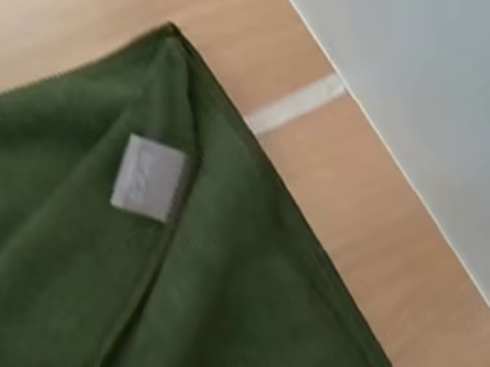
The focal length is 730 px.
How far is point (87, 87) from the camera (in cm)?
36.2
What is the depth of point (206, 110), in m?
0.362
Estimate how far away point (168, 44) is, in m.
0.371
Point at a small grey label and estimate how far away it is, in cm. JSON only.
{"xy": [151, 168], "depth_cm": 32.7}
